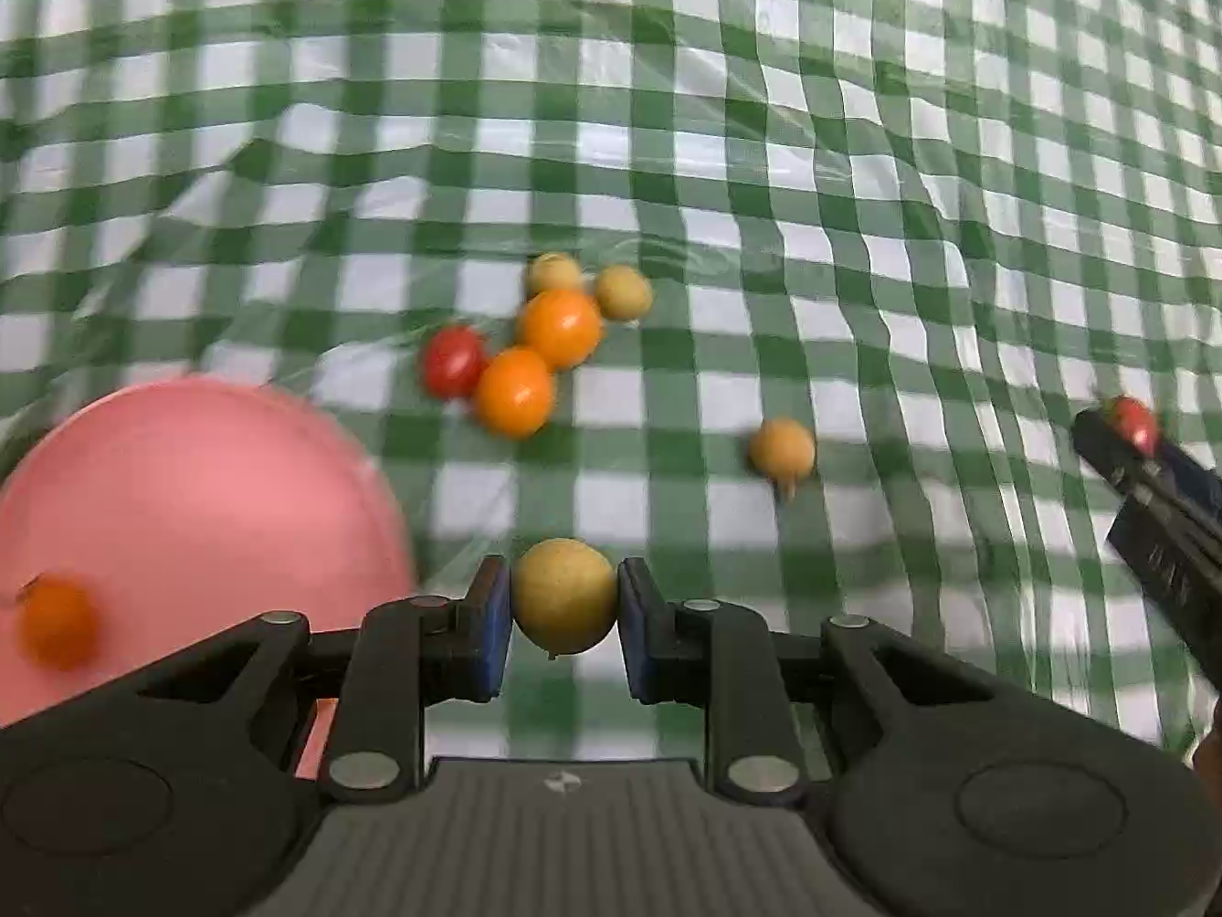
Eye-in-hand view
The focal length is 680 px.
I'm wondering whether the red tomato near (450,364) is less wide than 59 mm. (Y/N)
Y
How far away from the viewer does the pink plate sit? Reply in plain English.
The pink plate sits about 256 mm away.
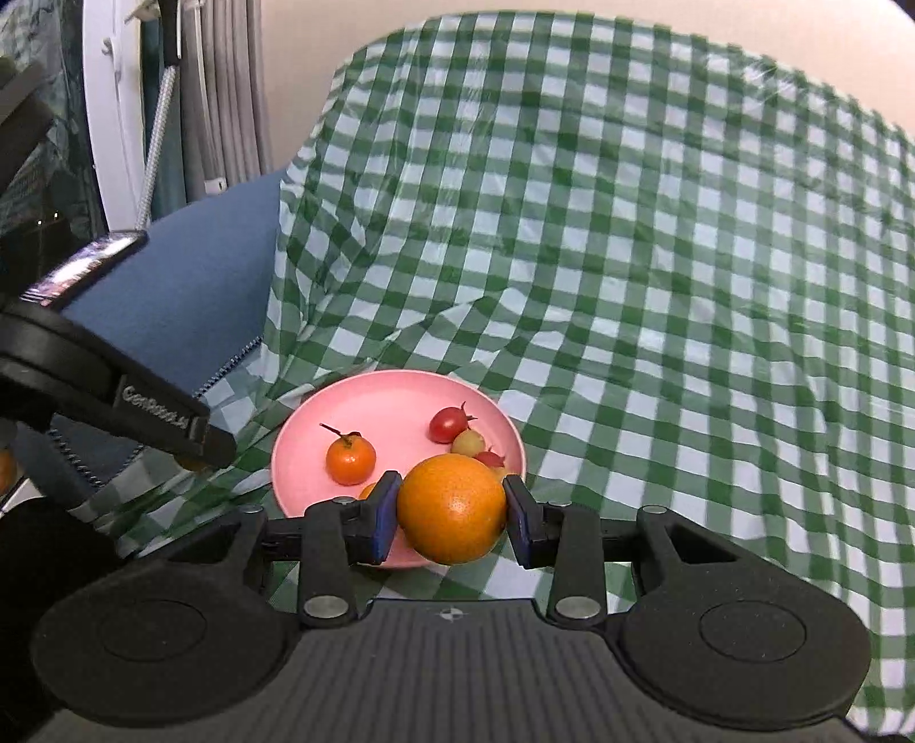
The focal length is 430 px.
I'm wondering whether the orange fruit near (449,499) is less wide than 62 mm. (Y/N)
Y
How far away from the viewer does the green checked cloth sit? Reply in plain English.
The green checked cloth sits about 500 mm away.
